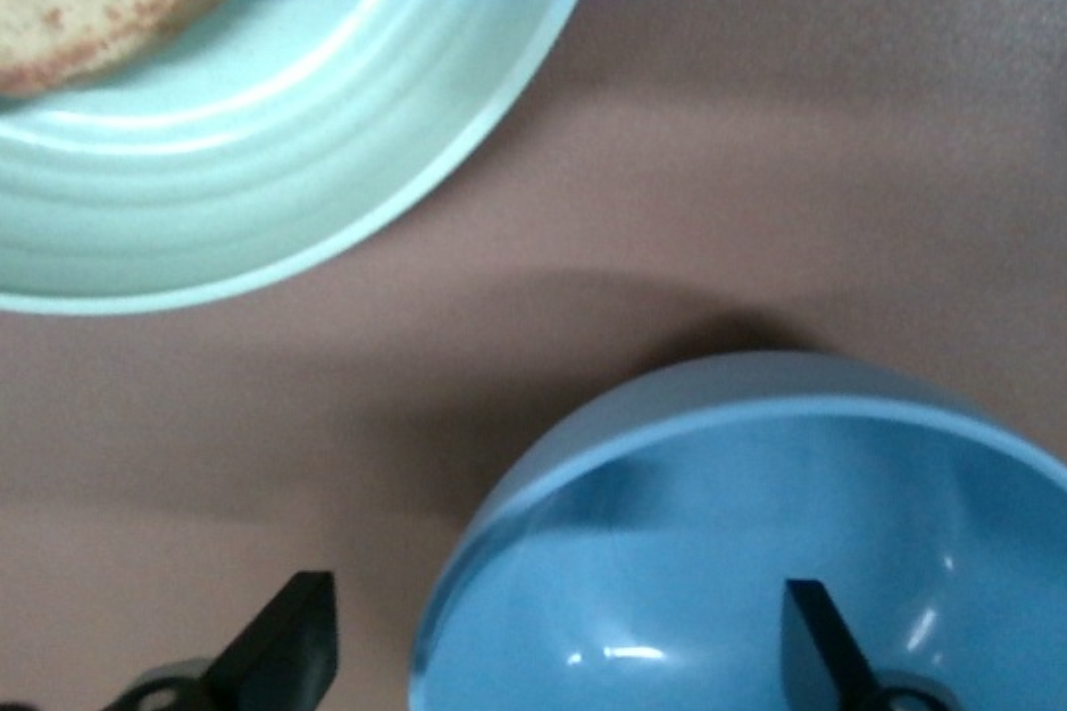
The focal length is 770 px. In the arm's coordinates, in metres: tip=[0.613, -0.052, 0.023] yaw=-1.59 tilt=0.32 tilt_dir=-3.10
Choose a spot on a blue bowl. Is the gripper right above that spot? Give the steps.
Blue bowl: at (598, 652)
Going straight down, the gripper lands at: (562, 569)
Offset right in the picture ≈ 0.007 m
Offset up in the picture ≈ -0.024 m
Picture right, in the arm's axes = (cos(yaw), sin(yaw)) = (cos(-1.59), sin(-1.59)) = (-0.019, -1.000)
Picture up, in the arm's axes = (-sin(yaw), cos(yaw)) = (1.000, -0.019)
Move = offset right × picture right + offset up × picture up = 0.007 × (-0.019, -1.000) + (-0.024) × (1.000, -0.019) = (-0.024, -0.007) m
Target = tip + move = (0.613, -0.052) + (-0.024, -0.007) = (0.589, -0.059) m
Length of the move = √((-0.024)² + (-0.007)²) = 0.025 m
Lined up (within 0.02 m)? 0.025 ≥ 0.02, so no
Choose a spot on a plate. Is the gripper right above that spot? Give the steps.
Plate: at (208, 173)
Going straight down, the gripper lands at: (562, 569)
Offset right in the picture ≈ -0.063 m
Offset up in the picture ≈ 0.094 m
Picture right, in the arm's axes = (cos(yaw), sin(yaw)) = (cos(-1.59), sin(-1.59)) = (-0.019, -1.000)
Picture up, in the arm's axes = (-sin(yaw), cos(yaw)) = (1.000, -0.019)
Move = offset right × picture right + offset up × picture up = -0.063 × (-0.019, -1.000) + 0.094 × (1.000, -0.019) = (0.095, 0.061) m
Target = tip + move = (0.613, -0.052) + (0.095, 0.061) = (0.708, 0.009) m
Length of the move = √(0.095² + 0.061²) = 0.113 m
Lined up (within 0.02 m)? 0.113 ≥ 0.02, so no
